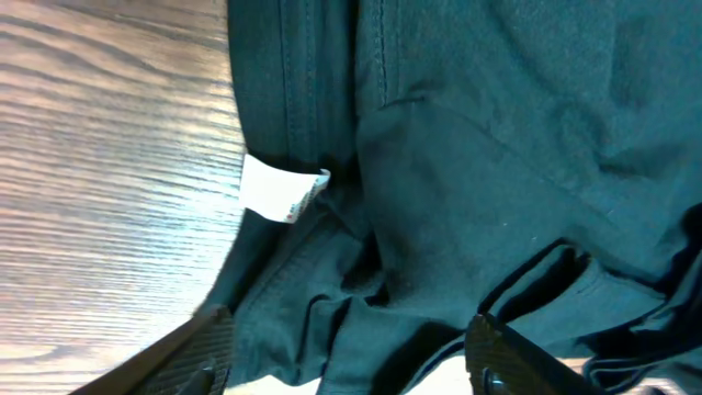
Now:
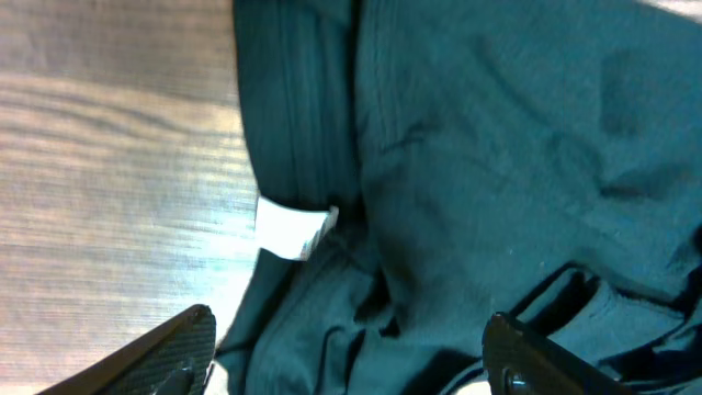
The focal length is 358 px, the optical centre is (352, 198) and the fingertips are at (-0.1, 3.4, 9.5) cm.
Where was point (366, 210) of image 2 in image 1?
[360, 171]
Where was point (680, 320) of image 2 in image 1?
[662, 301]
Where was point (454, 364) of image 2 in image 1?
[439, 336]
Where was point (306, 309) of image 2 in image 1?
[291, 275]
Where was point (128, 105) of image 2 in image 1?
[103, 38]
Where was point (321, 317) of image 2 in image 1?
[307, 284]
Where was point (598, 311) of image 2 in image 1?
[585, 288]
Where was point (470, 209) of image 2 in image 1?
[467, 176]
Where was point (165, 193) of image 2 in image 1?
[142, 142]
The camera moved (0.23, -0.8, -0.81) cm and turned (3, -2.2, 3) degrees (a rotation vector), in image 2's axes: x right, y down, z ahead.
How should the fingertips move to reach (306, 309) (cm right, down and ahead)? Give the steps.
In image 1: (291, 275)
Lens distortion: small
Without the rotation = (291, 275) rotated by (-3, 2.2, -3) degrees = (309, 297)
Parallax in y = 297 - 309 = -12 px
Pixels from centre = 297 - 198 = 99 px
Depth = (focal length · move down - pixels from centre · move ahead) / parallax = (358 · (-0.8) - 99 · (-0.81)) / (-12) = (-286.4 - (-80.19)) / (-12) = -206.21 / (-12) = 17.2 cm
Right of the camera = (x - centre x) · depth / focal length = (306 - 352) · 17.2 / 358 = -2.2 cm
Down from the camera = (y - centre y) · depth / focal length = (309 - 198) · 17.2 / 358 = 5.3 cm
Offset = (right, down, depth) - fingertips = (-2.2, 5.3, 17.2) - (-0.1, 3.4, 9.5) = (-2.1, 1.9, 7.7) cm
If I closed now, would that point be between the fingertips? no
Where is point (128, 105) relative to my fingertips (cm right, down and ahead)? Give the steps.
In image 1: (103, 38)
Lens distortion: small
Without the rotation = (103, 38) rotated by (-3, 2.2, -3) degrees = (121, 76)
Parallax in y = 76 - 105 = -29 px
Pixels from centre = 76 - 198 = -122 px
Depth = (focal length · move down - pixels from centre · move ahead) / parallax = (358 · (-0.8) - (-122) · (-0.81)) / (-29) = (-286.4 - 98.82) / (-29) = -385.22 / (-29) = 13.3 cm
Right of the camera = (x - centre x) · depth / focal length = (128 - 352) · 13.3 / 358 = -8.3 cm
Down from the camera = (y - centre y) · depth / focal length = (105 - 198) · 13.3 / 358 = -3.5 cm
Offset = (right, down, depth) - fingertips = (-8.3, -3.5, 13.3) - (-0.1, 3.4, 9.5) = (-8.2, -6.9, 3.8) cm
If I closed now, would that point be between the fingertips? no
